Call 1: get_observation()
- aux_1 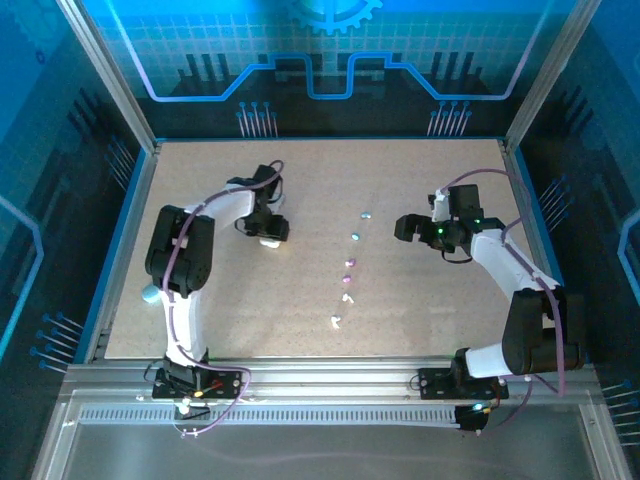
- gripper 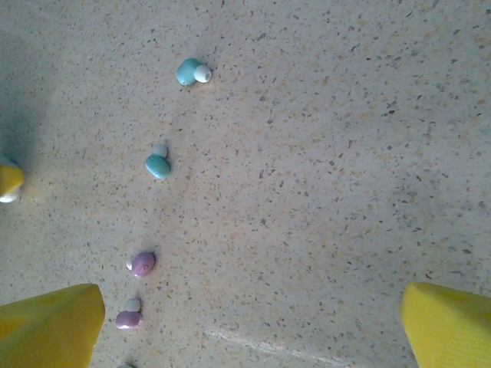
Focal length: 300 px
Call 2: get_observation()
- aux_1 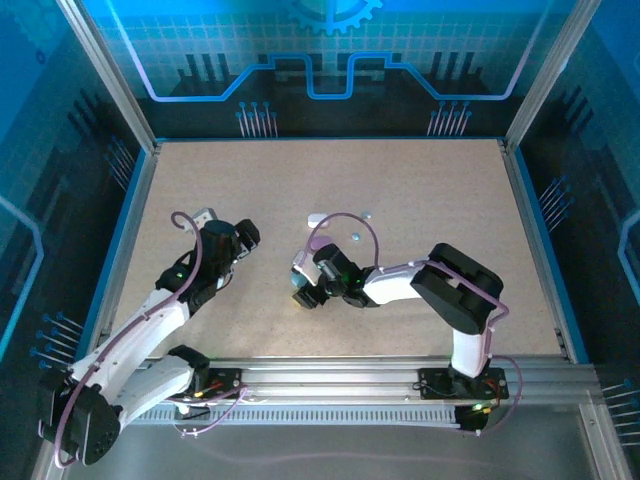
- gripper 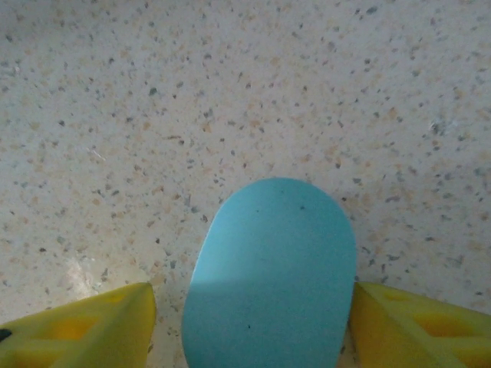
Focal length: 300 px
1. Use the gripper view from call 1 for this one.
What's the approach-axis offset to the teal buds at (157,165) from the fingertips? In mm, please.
149 mm more.
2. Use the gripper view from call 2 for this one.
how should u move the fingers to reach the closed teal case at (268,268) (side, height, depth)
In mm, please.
The fingertips need to go 4 mm right, 20 mm up and 10 mm back.
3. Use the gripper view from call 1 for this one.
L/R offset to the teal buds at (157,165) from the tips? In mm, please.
Maybe 71 mm left.
